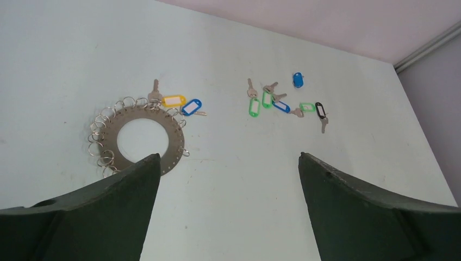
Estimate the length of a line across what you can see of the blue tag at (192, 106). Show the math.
Actual size: about 4.7 cm
Edge pixels: (182, 114), (200, 100)
Size in the image = sqrt((200 - 182)^2 + (114 - 100)^2) = 23 px
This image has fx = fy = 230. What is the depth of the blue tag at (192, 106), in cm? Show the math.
Depth = focal length * actual size / size in the image = 230 * 4.7 / 23 = 47.0 cm
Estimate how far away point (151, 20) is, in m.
0.521
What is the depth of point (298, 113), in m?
0.571
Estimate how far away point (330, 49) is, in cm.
74.1
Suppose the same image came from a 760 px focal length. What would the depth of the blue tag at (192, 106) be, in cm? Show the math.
Depth = focal length * actual size / size in the image = 760 * 4.7 / 23 = 155.3 cm
